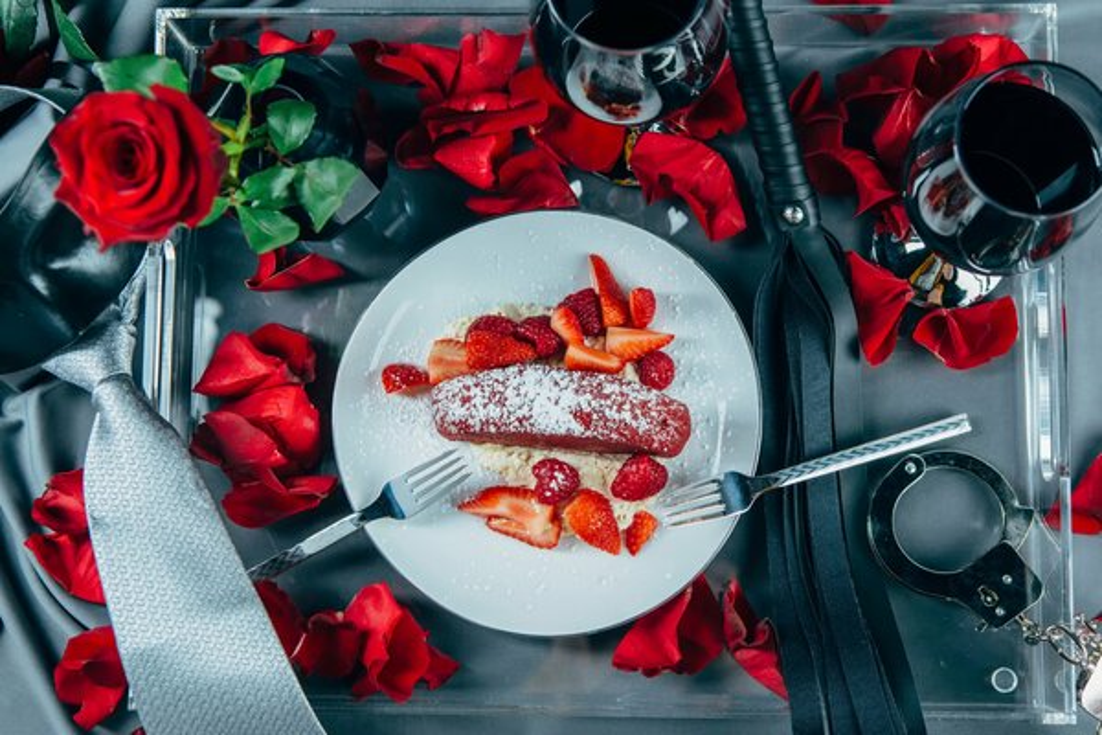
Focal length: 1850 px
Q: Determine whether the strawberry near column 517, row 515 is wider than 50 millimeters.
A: No
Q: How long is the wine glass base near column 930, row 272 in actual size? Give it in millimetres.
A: 75 millimeters
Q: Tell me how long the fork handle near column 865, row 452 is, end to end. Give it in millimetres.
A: 132 millimeters
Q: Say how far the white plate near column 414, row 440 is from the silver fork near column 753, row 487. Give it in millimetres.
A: 213 millimeters
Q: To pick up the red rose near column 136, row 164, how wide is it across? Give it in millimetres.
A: 82 millimeters
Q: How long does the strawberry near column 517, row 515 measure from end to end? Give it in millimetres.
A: 61 millimeters
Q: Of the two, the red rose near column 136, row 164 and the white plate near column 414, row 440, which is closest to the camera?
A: The red rose
